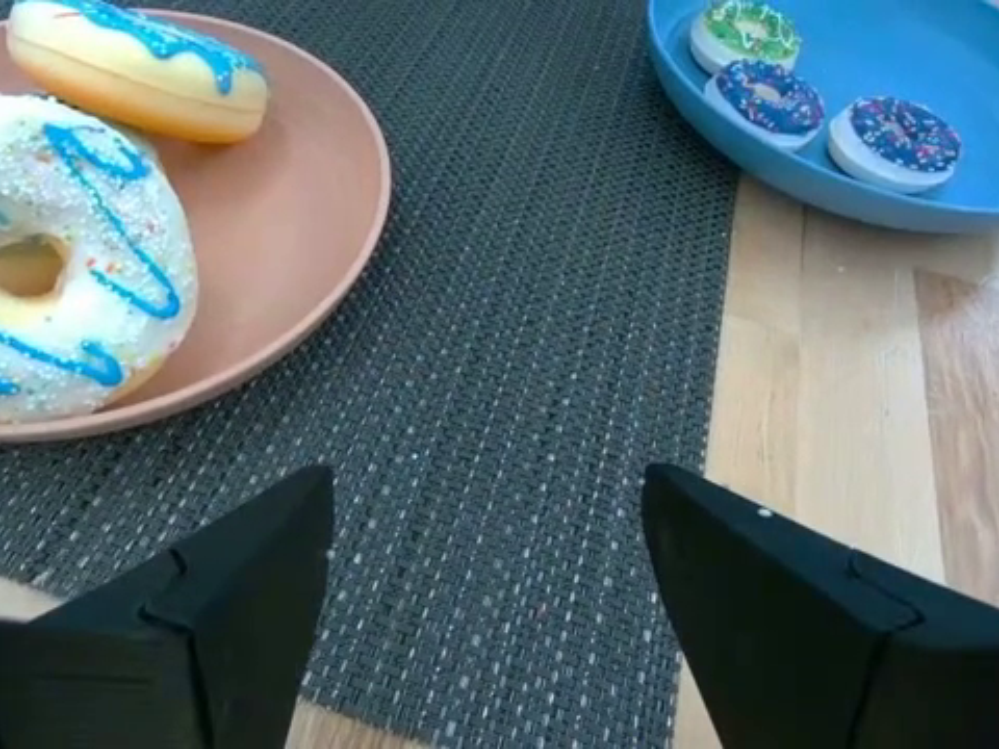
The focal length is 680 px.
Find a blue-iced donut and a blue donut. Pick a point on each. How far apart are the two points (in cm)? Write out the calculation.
Blue-iced donut: at (764, 96), depth ~ 26.8 cm
Blue donut: at (902, 132), depth ~ 26.6 cm
Offset across the image ~ 5.6 cm
Depth offset = 26.8 - 26.6 = 0.2 cm
Distance = sqrt(offset across the image**2 + depth offset**2) = sqrt(5.6**2 + 0.2**2) = 5.6 cm
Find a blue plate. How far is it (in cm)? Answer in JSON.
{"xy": [943, 53], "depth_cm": 31.7}
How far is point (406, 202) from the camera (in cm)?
24.3
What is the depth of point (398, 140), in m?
0.262
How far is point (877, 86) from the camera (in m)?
0.310
